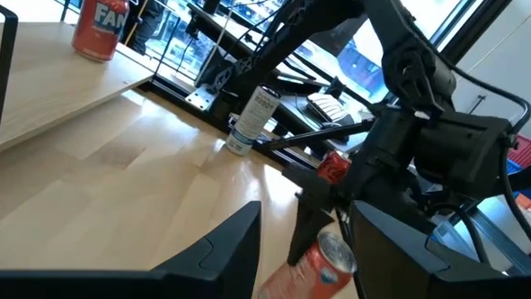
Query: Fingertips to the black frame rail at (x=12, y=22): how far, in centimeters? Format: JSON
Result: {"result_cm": 26.9}
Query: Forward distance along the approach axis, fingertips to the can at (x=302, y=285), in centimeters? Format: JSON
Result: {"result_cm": 14.7}
